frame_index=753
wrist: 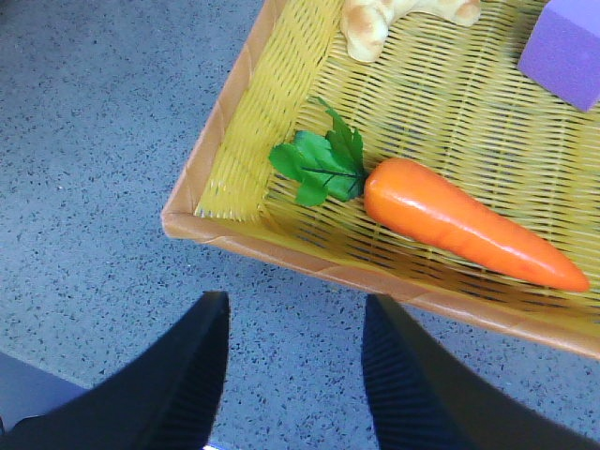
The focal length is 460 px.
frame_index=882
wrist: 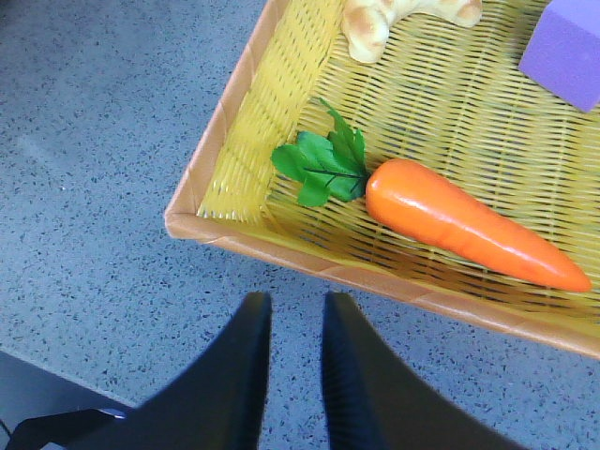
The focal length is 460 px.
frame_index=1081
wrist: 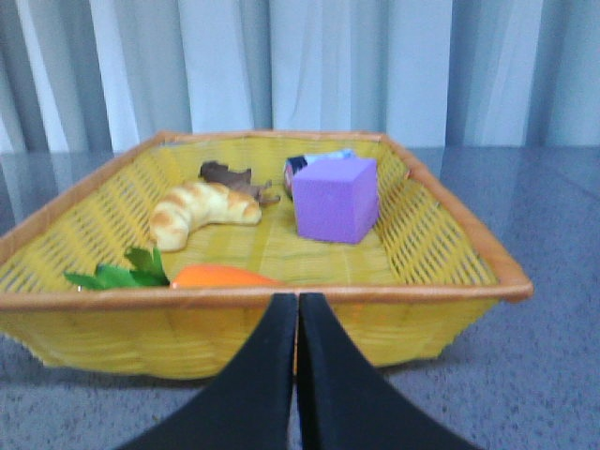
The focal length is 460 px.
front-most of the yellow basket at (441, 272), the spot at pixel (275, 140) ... The yellow basket at (441, 272)
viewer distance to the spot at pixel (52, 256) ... 29 centimetres
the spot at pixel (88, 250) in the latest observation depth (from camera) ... 33 centimetres
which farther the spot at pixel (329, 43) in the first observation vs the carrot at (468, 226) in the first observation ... The spot at pixel (329, 43) in the first observation
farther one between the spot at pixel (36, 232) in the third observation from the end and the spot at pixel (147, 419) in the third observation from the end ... The spot at pixel (36, 232) in the third observation from the end
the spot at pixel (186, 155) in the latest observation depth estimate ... 54 centimetres
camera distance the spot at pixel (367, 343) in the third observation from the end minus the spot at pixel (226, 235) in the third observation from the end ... -11 centimetres
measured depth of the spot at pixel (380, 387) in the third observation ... 7 centimetres
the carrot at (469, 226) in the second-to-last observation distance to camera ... 26 centimetres
